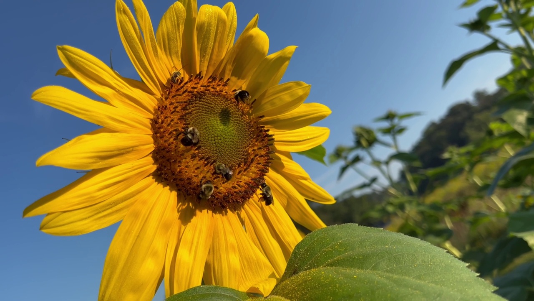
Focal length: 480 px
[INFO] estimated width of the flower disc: 8.2 cm.
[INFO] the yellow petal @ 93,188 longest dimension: 8.2 cm.
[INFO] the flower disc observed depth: 36.4 cm.
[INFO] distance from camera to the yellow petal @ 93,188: 27.9 cm.
